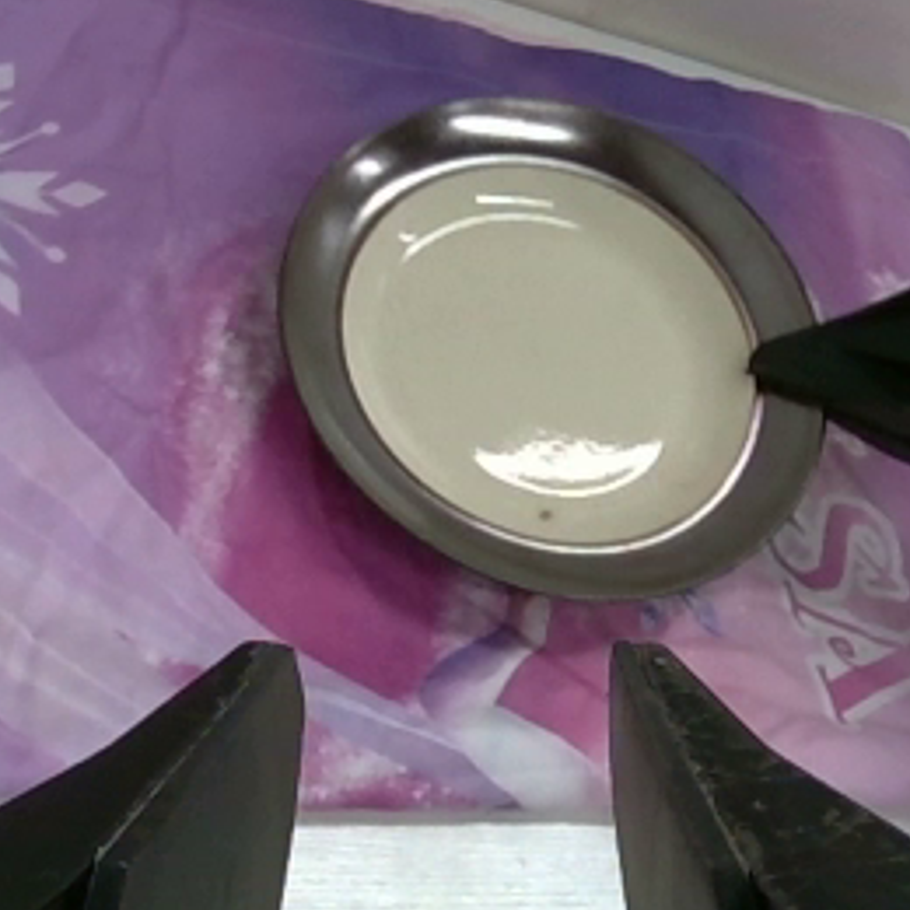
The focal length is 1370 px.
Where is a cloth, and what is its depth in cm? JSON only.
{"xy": [57, 477], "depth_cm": 46.2}
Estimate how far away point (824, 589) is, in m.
0.583
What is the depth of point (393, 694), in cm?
46.5
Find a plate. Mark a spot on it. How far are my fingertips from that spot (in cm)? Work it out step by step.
Where the fingertips would meet: at (446, 666), depth ≈ 14.9 cm
Plate: at (533, 295), depth ≈ 58.8 cm
Forward = object depth − fingertip depth = 58.8 − 14.9 = 43.9 cm
Right of the fingertips ≈ 2.0 cm
Down from the fingertips ≈ -11.1 cm
Straight-line distance = √(forward² + right² + down²) = √(43.9² + 2.0² + (-11.1)²) = 45.3 cm
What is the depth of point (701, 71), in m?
0.744
